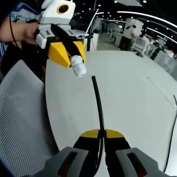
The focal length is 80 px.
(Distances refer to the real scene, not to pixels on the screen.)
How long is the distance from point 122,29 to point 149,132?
5.208m

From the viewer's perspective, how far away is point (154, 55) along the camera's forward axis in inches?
63.17

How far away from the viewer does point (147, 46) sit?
1.867 metres

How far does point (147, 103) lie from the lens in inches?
10.35

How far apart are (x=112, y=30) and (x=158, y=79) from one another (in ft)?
15.336

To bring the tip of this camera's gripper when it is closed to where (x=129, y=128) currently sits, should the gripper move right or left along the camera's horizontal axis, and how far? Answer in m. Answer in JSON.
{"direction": "right", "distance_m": 0.105}

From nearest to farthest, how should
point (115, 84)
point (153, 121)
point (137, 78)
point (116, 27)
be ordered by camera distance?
1. point (153, 121)
2. point (115, 84)
3. point (137, 78)
4. point (116, 27)

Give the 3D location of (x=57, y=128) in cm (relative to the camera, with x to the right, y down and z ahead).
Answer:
(-9.5, 11.5, 19.6)

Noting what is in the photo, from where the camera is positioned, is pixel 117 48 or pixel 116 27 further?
pixel 116 27

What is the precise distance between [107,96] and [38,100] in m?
0.274

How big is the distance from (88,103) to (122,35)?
3.733 meters

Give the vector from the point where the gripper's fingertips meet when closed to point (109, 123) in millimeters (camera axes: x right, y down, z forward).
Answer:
(41, 40, 91)

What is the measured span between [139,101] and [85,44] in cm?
190.5

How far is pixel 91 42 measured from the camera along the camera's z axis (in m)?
1.693

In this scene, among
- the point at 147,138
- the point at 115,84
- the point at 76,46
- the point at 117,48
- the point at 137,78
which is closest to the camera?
the point at 76,46

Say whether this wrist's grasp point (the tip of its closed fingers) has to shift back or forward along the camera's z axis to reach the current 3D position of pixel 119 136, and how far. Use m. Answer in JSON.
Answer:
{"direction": "back", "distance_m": 0.047}

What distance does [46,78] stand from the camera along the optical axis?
352mm

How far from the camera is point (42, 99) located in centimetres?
27.5

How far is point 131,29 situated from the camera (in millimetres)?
2115

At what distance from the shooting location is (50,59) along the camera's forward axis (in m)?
0.491

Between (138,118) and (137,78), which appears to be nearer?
(138,118)

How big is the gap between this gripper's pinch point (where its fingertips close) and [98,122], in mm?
100

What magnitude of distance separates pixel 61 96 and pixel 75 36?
0.210 metres

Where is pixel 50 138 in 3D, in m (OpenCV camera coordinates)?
(-0.122, 0.147, 0.181)

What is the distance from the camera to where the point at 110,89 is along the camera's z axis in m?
0.313

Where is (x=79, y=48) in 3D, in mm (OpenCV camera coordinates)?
(-18, -70, 125)

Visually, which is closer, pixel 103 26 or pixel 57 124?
pixel 57 124
